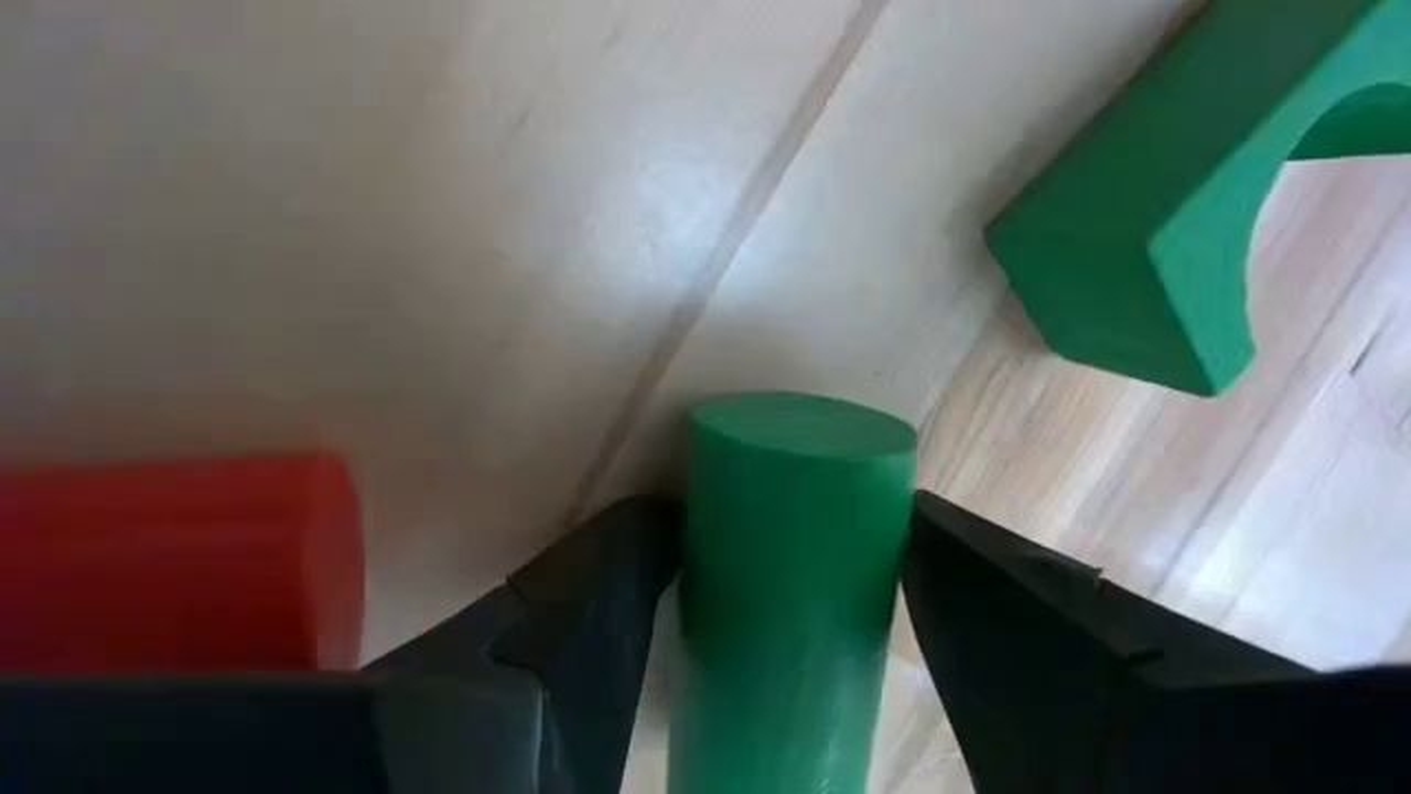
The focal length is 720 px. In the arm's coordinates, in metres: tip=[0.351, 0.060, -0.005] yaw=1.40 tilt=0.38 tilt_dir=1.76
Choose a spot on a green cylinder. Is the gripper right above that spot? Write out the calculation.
Green cylinder: pixel (794, 554)
Spot straight below the gripper: (790, 520)
Offset right in the image ≈ -0.010 m
Offset up in the image ≈ 0.006 m, ignoring height (the point only appears below the landing spot because of the viewpoint)
Image right, in the arm's axes = (cos(yaw), sin(yaw)) = (cos(1.40), sin(1.40)) = (0.170, 0.985)
Image up, in the arm's axes = (-sin(yaw), cos(yaw)) = (-0.985, 0.170)
Move = offset right × image right + offset up × image up = -0.010 × (0.170, 0.985) + 0.006 × (-0.985, 0.170) = (-0.008, -0.009) m
Goal = tip + move = (0.351, 0.060) + (-0.008, -0.009) = (0.343, 0.051) m
Length of the move = √((-0.008)² + (-0.009)²) = 0.012 m
Lined up (within 0.02 m)? 0.012 < 0.02, so yes
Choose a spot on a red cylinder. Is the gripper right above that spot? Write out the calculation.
Red cylinder: pixel (166, 561)
Spot straight below the gripper: (790, 520)
Offset right in the image ≈ -0.072 m
Offset up in the image ≈ 0.014 m, ignoring height (the point only appears below the landing spot because of the viewpoint)
Image right, in the arm's axes = (cos(yaw), sin(yaw)) = (cos(1.40), sin(1.40)) = (0.170, 0.985)
Image up, in the arm's axes = (-sin(yaw), cos(yaw)) = (-0.985, 0.170)
Move = offset right × image right + offset up × image up = -0.072 × (0.170, 0.985) + 0.014 × (-0.985, 0.170) = (-0.026, -0.069) m
Goal = tip + move = (0.351, 0.060) + (-0.026, -0.069) = (0.325, -0.009) m
Length of the move = √((-0.026)² + (-0.069)²) = 0.074 m
Lined up (within 0.02 m)? 0.074 ≥ 0.02, so no
